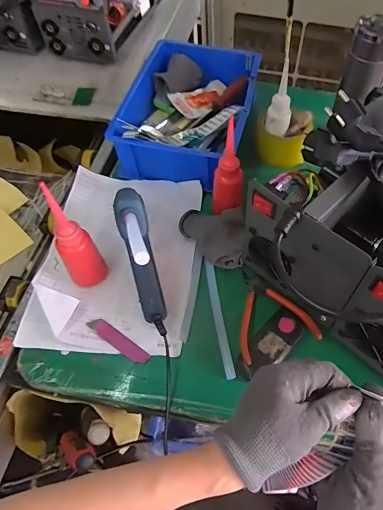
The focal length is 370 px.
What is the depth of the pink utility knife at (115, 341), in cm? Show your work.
Edges: (92, 320), (146, 362)
Real size parallel to the image plane ~ 8.8 cm
Size in pixels = sqrt((146 - 92)**2 + (362 - 320)**2) = 68 px
Depth = focal length * real size / size in pixels = 370 * 8.8 / 68 = 47.9 cm
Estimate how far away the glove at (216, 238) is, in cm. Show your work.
Edges: (179, 230), (245, 230)
Real size parallel to the image plane ~ 9.7 cm
Size in pixels = 245 - 179 = 66 px
Depth = focal length * real size / size in pixels = 370 * 9.7 / 66 = 54.4 cm
